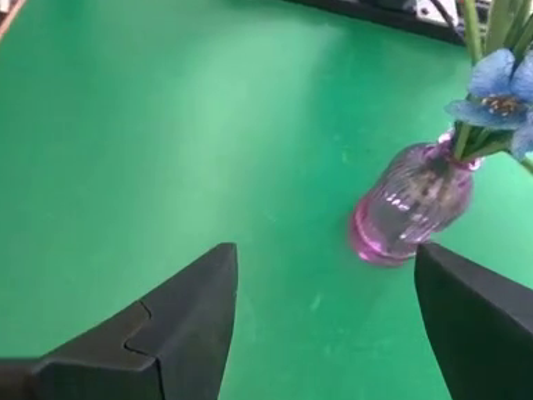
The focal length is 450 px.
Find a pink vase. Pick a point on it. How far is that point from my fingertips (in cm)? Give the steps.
Where the fingertips would meet: at (339, 265), depth: about 10.9 cm
Pink vase: at (416, 200), depth: about 30.1 cm
Forward = object depth - fingertip depth = 30.1 - 10.9 = 19.2 cm
Right of the fingertips: about 7.0 cm
Down from the fingertips: about -1.1 cm
Straight-line distance = sqrt(forward^2 + right^2 + down^2) = sqrt(19.2^2 + 7.0^2 + (-1.1)^2) = 20.5 cm
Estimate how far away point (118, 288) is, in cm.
31.5
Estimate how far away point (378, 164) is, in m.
0.419
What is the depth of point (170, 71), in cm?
41.8
